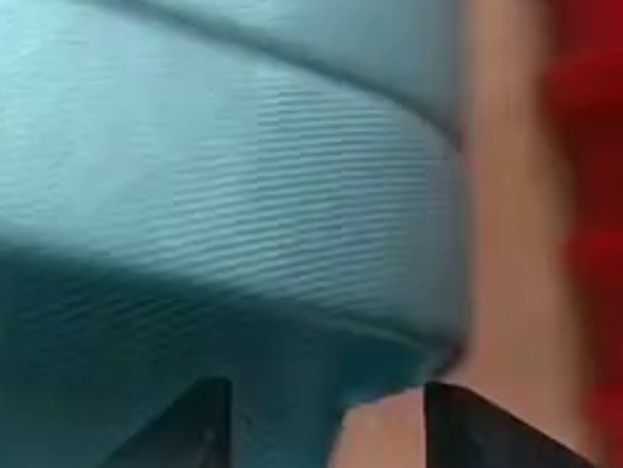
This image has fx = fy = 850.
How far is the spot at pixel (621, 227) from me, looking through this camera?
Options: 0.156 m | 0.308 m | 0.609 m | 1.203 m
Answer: 0.156 m
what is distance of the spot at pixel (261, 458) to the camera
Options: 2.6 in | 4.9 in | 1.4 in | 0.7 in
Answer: 4.9 in
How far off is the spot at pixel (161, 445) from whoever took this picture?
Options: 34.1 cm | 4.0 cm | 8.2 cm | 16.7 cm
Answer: 8.2 cm
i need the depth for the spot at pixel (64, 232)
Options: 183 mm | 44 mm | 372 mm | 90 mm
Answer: 90 mm
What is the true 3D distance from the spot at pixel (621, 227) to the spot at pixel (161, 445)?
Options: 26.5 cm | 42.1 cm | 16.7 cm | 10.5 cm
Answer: 10.5 cm
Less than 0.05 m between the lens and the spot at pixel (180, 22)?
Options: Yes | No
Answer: No
